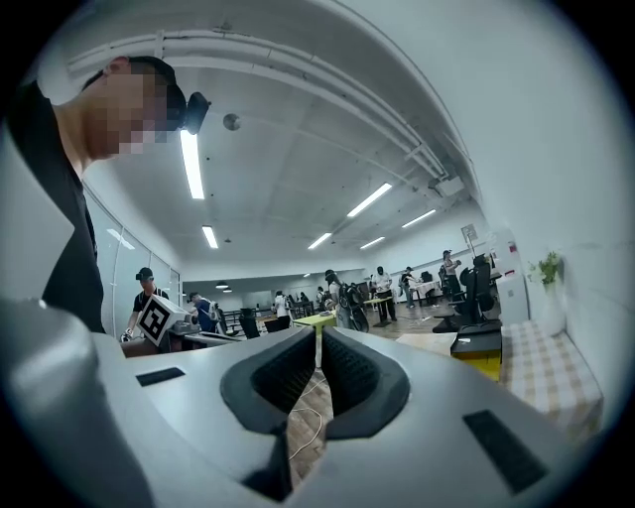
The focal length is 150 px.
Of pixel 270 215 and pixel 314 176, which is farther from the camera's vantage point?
pixel 270 215

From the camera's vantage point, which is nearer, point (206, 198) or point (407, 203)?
point (206, 198)

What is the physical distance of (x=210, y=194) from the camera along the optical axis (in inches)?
119.25

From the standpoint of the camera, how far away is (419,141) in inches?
60.18

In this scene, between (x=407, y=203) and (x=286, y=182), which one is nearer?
(x=286, y=182)

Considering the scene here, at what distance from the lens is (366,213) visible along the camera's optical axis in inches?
193.11

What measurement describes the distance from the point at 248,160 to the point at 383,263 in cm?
616.2

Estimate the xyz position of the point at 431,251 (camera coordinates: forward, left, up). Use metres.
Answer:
(4.977, -4.343, 0.074)

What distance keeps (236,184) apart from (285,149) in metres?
1.388

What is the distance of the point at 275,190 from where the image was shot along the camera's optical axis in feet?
11.272

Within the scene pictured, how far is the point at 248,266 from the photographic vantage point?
4.978 meters

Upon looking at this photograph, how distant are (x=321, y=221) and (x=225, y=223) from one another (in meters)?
3.187

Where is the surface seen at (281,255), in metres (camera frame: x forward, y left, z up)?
(5.549, 1.382, -0.078)

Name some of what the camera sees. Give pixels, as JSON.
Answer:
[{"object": "box", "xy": [481, 350]}]

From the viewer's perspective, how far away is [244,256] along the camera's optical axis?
4.974 meters

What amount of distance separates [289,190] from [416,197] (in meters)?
4.013

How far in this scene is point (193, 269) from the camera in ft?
13.541

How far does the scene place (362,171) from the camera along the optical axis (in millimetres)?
3172
